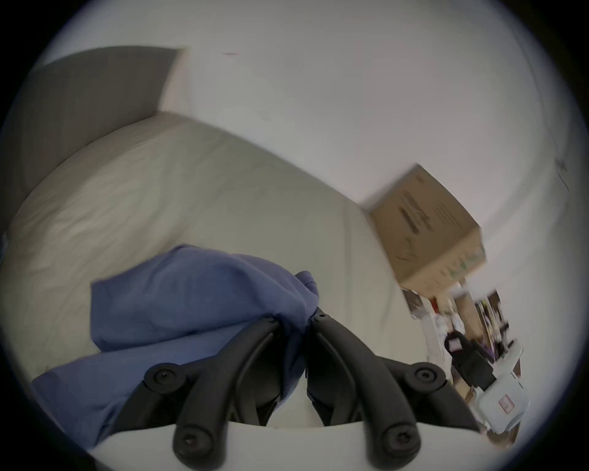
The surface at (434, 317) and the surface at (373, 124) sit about 1.054m from each other.
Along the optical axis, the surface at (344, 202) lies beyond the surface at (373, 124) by 0.238m.
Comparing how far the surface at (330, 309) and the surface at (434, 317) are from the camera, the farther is the surface at (434, 317).
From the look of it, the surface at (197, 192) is 0.423m from the camera.
